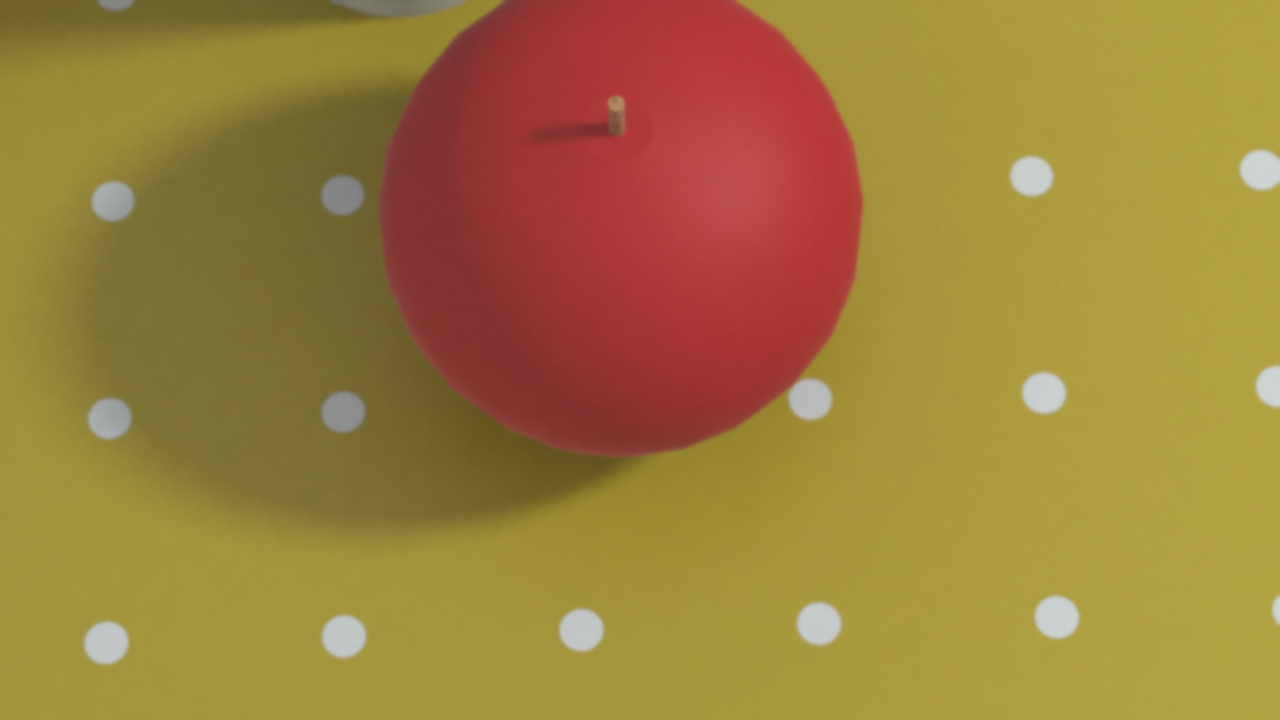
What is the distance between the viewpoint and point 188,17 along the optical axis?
2.643 feet

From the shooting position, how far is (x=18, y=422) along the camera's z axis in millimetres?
781

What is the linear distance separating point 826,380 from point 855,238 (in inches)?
1.75

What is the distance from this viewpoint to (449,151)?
0.727m

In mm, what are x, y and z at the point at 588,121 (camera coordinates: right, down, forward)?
(-8, -37, 719)

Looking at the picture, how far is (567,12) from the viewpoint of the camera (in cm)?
73.3

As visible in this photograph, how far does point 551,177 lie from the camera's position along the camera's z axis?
2.355 ft

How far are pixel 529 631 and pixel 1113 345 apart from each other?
0.110m

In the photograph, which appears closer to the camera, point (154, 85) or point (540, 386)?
point (540, 386)

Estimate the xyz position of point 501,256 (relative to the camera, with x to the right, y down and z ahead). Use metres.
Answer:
(-0.022, -0.016, 0.720)

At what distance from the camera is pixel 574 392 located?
2.386 feet

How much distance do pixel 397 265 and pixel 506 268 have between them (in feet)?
0.087

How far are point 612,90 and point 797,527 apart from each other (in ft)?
0.302

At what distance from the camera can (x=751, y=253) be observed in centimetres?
72.1

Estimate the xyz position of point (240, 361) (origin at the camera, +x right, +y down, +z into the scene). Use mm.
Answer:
(-68, 0, 784)

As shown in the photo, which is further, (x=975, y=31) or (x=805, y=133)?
(x=975, y=31)

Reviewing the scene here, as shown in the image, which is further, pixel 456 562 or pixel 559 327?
pixel 456 562

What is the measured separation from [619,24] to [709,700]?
11.5cm

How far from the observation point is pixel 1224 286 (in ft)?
2.580

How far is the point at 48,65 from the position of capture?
80.3cm

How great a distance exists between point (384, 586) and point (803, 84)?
0.112 metres
